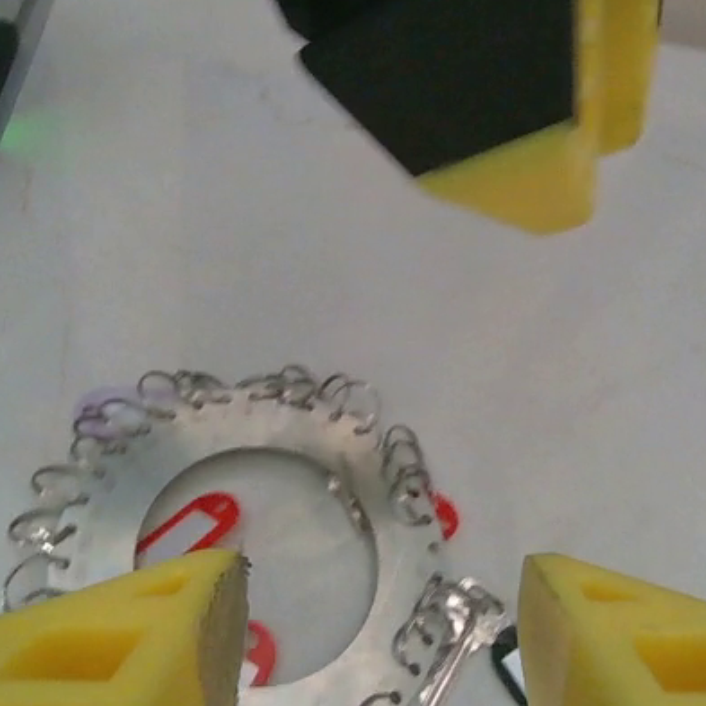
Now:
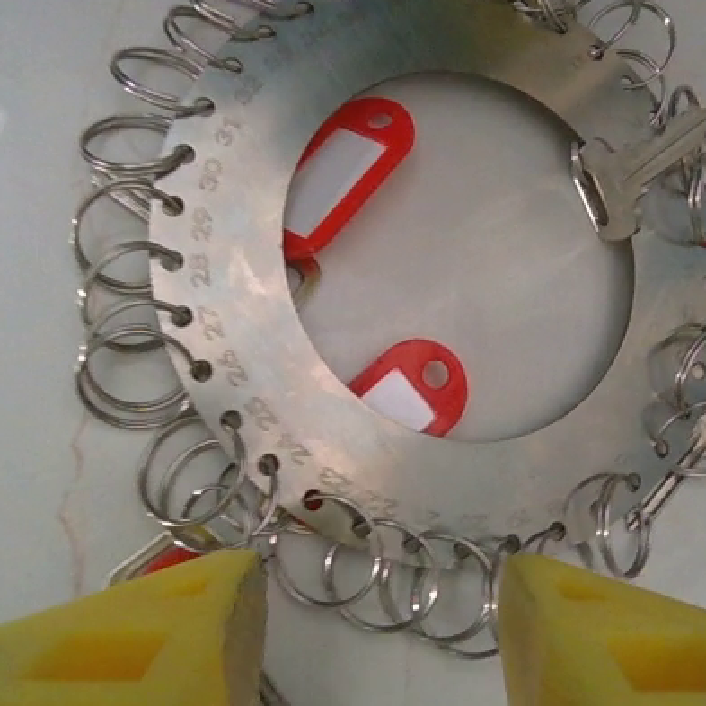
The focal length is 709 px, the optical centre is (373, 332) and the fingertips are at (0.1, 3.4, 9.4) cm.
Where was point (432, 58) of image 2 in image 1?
[227, 441]
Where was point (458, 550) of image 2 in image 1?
out of view
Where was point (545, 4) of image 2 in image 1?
[297, 395]
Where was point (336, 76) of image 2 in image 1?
[165, 465]
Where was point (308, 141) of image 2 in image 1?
[147, 509]
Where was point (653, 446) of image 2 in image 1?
[406, 668]
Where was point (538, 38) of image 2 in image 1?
[295, 416]
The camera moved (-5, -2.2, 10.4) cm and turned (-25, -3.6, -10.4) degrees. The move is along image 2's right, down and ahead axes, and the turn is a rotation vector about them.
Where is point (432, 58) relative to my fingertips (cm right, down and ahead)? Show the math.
Same point in image 1: (227, 441)
Lens distortion: small
Without the rotation = (227, 441) rotated by (25, 3.6, 10.4) degrees = (280, 102)
Shift in x = 280 − 432 = -152 px
Pixels from centre = 280 − 373 = -93 px
Depth = (focal length × move right − pixels from centre × move ahead) ÷ shift = (709 × (-5) − (-93) × 10.4) ÷ (-152) = (-3545 − (-967.2)) ÷ (-152) = -2577.8 ÷ (-152) = 17.0 cm
Right of the camera = (x − centre x) × depth ÷ focal length = (432 − 373) × 17.0 ÷ 709 = 1.4 cm
Down from the camera = (y − centre y) × depth ÷ focal length = (58 − 332) × 17.0 ÷ 709 = -6.6 cm
Offset = (right, down, depth) − fingertips = (1.4, -6.6, 17.0) − (0.1, 3.4, 9.4) = (1.3, -10.0, 7.6) cm
Is that point where the fingertips would close? no
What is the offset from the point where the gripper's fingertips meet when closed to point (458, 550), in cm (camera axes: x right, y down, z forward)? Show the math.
Same point in image 1: out of view, so can't triangulate
Depth ≈ 15.1 cm
Right of the camera = (x − centre x) × depth ÷ focal length = (458 − 373) × 15.1 ÷ 709 = 1.8 cm
Down from the camera = (y − centre y) × depth ÷ focal length = (550 − 332) × 15.1 ÷ 709 = 4.6 cm
Offset = (right, down, depth) − fingertips = (1.8, 4.6, 15.1) − (0.1, 3.4, 9.4) = (1.7, 1.2, 5.7) cm
Is that point where the fingertips would close? no
